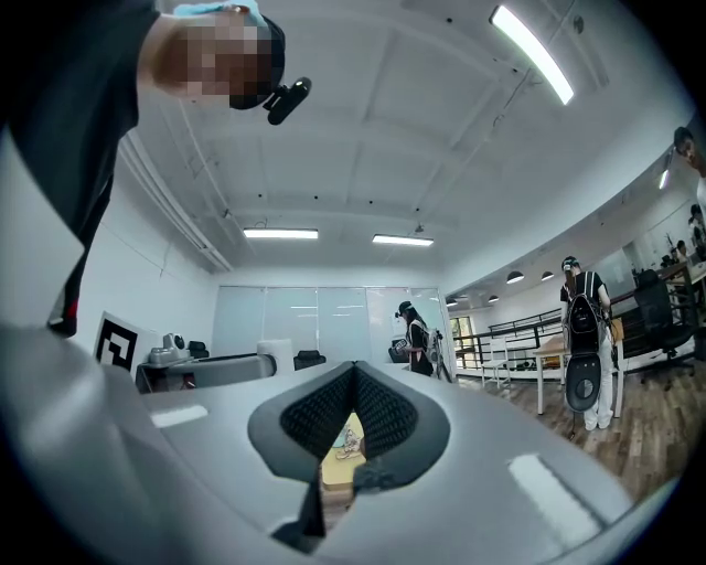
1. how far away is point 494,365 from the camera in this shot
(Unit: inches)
85 in.
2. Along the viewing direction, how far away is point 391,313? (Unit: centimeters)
I'd estimate 351 cm.
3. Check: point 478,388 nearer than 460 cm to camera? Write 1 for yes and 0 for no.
1
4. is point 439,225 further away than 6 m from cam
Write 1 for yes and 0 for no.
0
